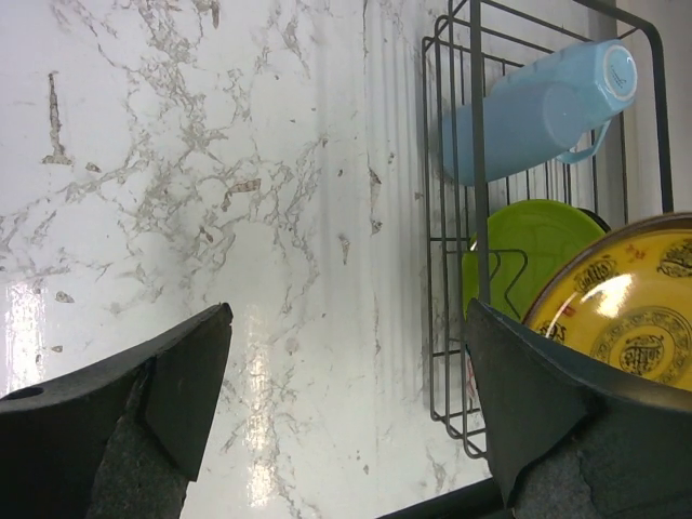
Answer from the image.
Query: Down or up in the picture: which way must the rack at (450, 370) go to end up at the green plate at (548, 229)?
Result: Up
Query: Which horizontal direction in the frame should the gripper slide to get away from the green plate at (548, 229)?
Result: Left
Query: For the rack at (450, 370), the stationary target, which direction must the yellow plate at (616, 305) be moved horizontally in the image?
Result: Left
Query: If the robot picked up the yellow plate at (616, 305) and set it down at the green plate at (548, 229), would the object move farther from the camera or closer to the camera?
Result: Farther
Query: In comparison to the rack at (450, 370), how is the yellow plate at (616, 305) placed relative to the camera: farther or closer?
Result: Closer
